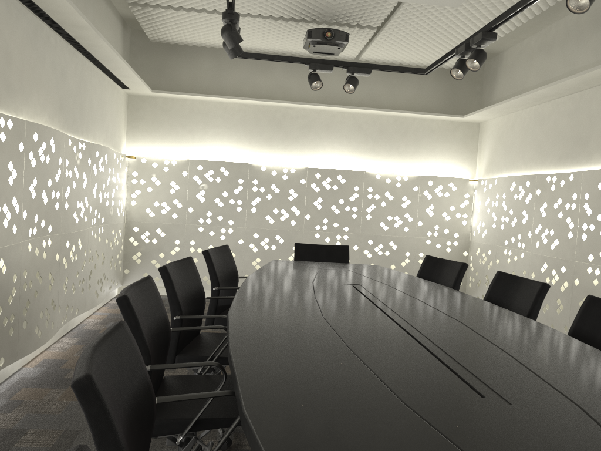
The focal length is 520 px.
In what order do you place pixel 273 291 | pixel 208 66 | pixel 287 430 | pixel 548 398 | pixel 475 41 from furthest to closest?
1. pixel 208 66
2. pixel 475 41
3. pixel 273 291
4. pixel 548 398
5. pixel 287 430

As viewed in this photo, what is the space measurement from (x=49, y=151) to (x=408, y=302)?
2.26 meters

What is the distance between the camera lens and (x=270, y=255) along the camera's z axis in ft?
17.5

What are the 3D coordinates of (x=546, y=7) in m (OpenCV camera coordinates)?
(1.69, -1.49, 3.57)

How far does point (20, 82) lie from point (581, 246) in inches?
147

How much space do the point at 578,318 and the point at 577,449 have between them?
4.57ft

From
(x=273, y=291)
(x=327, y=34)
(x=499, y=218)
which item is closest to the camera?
(x=273, y=291)

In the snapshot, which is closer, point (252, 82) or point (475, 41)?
point (475, 41)

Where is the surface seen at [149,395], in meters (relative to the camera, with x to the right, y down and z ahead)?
(-0.37, 0.42, 1.28)

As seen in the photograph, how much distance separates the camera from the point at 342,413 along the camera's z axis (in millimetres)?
1047

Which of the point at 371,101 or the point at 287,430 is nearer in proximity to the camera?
the point at 287,430

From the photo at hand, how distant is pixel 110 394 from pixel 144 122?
465cm

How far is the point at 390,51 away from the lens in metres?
4.82

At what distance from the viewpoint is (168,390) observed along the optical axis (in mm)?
1843

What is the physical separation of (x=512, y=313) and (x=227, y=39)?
6.51 ft

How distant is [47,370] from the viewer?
9.87ft

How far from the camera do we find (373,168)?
18.2 feet

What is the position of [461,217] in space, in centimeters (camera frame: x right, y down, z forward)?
(170, -8, 552)

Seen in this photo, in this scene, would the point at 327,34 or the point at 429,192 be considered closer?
the point at 327,34

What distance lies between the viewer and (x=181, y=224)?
206 inches

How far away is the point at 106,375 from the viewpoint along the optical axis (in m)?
1.04

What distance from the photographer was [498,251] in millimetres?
4912

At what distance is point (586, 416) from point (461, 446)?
368 millimetres
